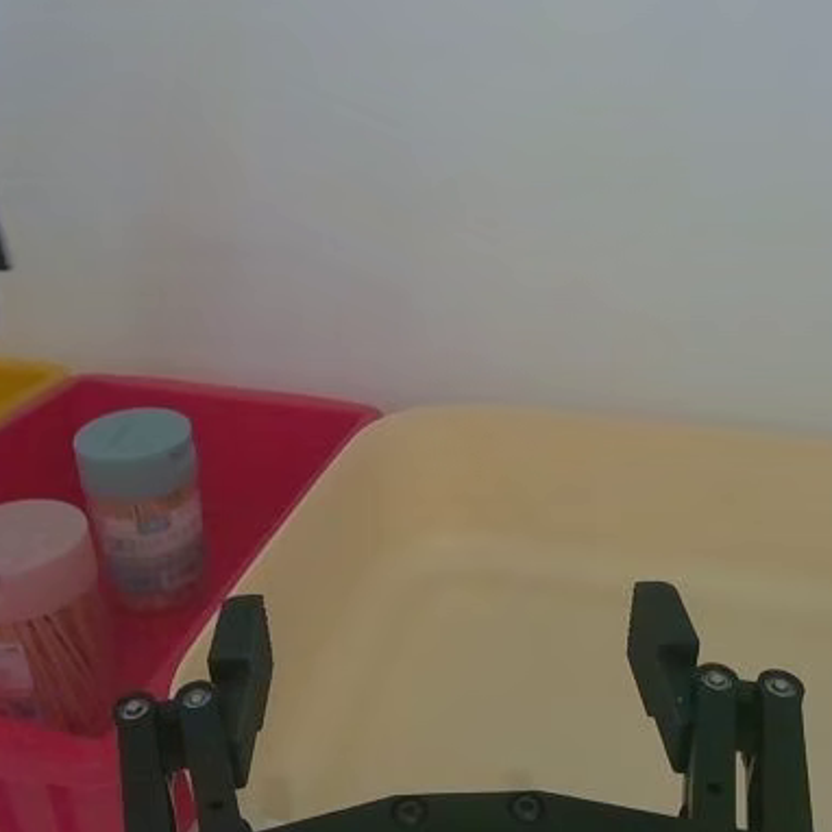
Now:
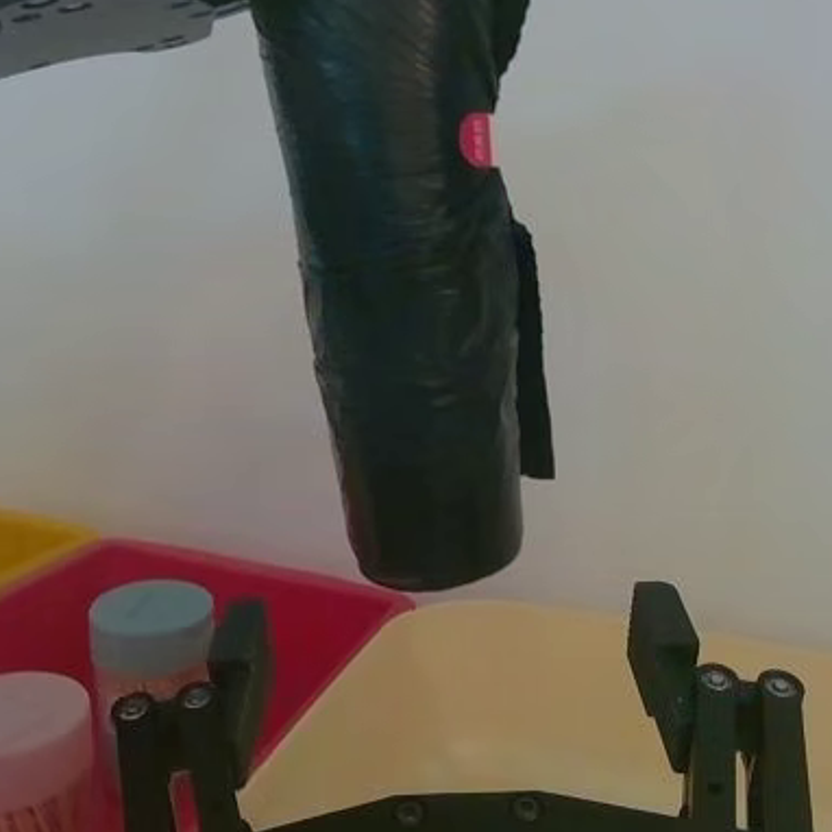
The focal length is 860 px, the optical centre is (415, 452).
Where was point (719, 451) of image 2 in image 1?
[666, 247]
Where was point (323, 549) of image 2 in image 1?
[291, 362]
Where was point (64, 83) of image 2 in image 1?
out of view
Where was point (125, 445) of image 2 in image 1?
[83, 280]
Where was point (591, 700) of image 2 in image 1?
[551, 489]
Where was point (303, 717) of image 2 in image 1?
[285, 520]
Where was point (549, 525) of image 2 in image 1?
[506, 330]
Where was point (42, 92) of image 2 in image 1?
out of view
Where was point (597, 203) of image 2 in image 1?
out of view
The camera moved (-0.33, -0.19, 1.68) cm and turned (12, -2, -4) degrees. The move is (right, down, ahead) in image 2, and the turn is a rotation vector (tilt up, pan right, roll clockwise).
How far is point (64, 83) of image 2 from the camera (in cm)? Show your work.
Match in image 1: out of view, so can't triangulate
Depth: about 44.5 cm
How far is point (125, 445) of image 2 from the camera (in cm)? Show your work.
Match in image 1: (83, 280)
Lens distortion: small
Without the rotation = (83, 280) rotated by (-12, 2, 4) degrees = (130, 442)
Parallax in x = 130 - 125 = 5 px, too small to triangulate
Depth: about 48.8 cm
